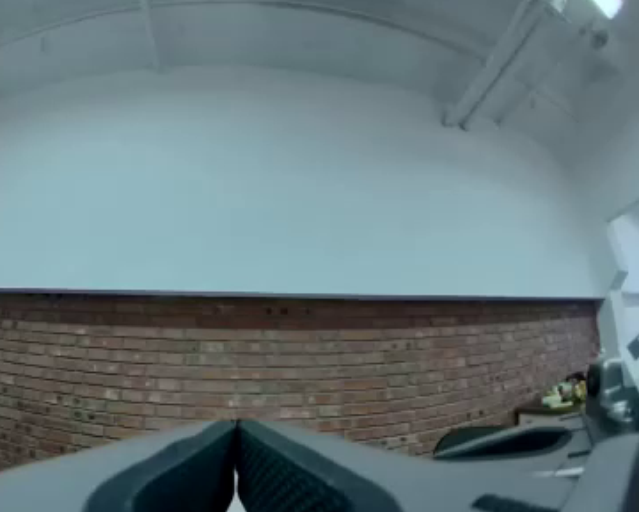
**Question:** I'd like the distance from the camera to the spot at pixel (4, 372).
**Answer:** 2.0ft

**Question:** Which of the two, the spot at pixel (313, 212) or the spot at pixel (315, 125), is further from the camera?
**Answer:** The spot at pixel (315, 125)

**Question:** How far does the spot at pixel (412, 363) lie from the point of view of this shot?
**Answer:** 4.3ft

**Question:** How far is the spot at pixel (155, 425) from me, looking through this camera?
**Answer:** 2.7ft

